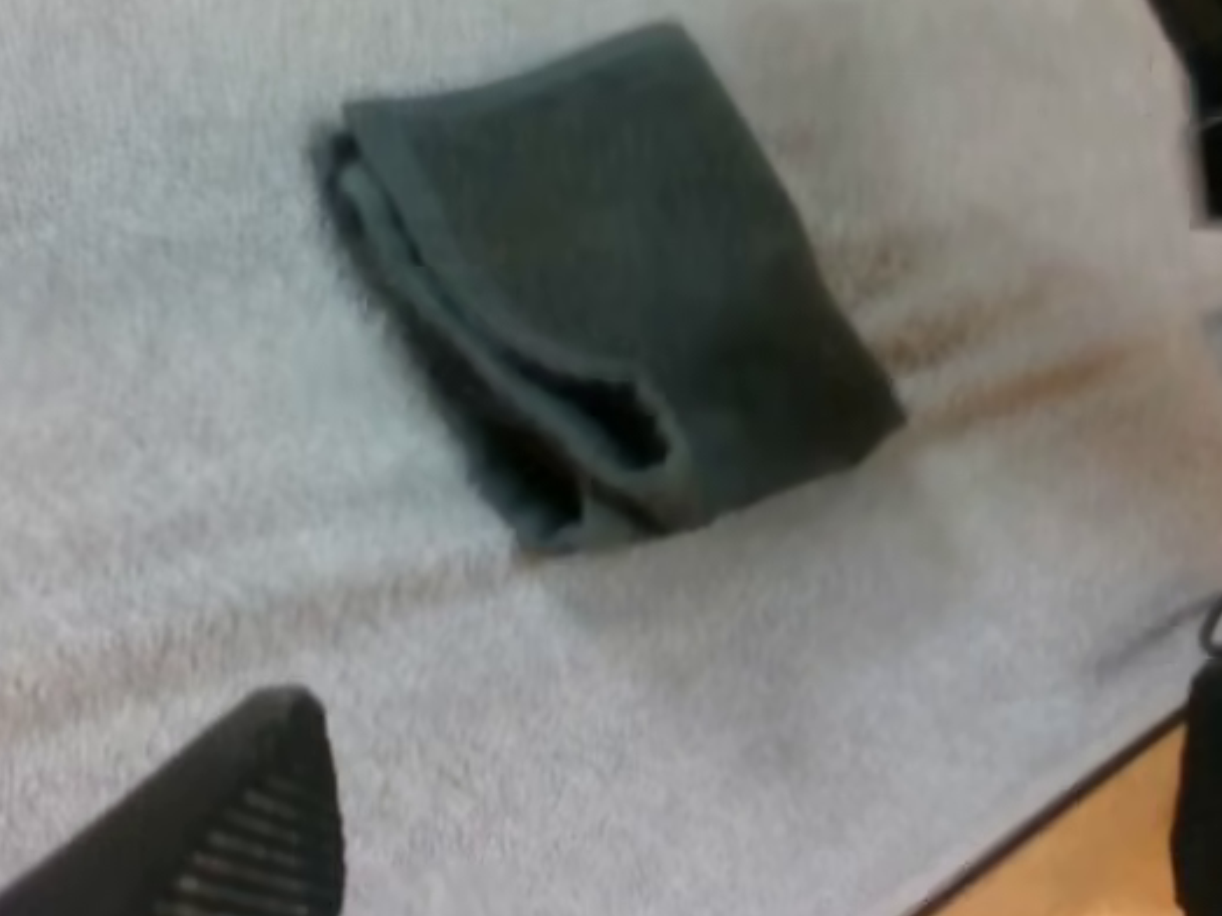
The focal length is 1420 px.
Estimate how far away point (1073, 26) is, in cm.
66.0
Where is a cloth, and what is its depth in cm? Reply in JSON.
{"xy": [580, 225], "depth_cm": 44.3}
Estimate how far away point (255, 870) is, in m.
0.085
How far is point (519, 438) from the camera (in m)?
0.404
